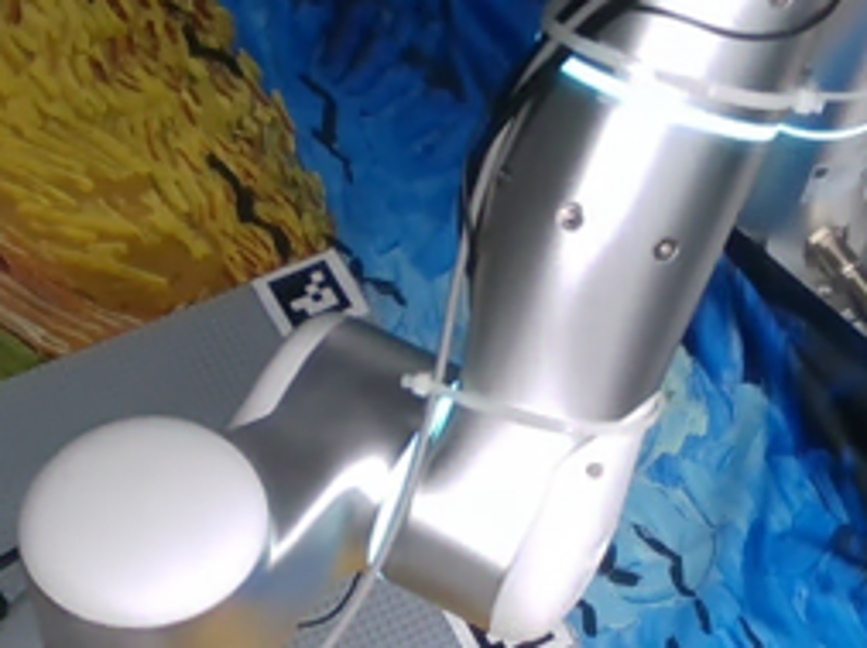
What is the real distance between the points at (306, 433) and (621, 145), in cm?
16.9
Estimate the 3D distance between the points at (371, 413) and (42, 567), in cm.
15.5
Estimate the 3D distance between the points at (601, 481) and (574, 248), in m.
0.10
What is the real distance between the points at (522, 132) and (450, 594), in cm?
19.4
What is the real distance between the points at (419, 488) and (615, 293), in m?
0.12
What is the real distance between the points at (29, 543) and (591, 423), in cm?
22.2
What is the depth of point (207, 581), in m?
0.58
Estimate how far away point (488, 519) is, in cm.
64.6
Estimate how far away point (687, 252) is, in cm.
60.2
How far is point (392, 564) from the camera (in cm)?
67.5
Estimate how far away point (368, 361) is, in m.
0.67
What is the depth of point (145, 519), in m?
0.56
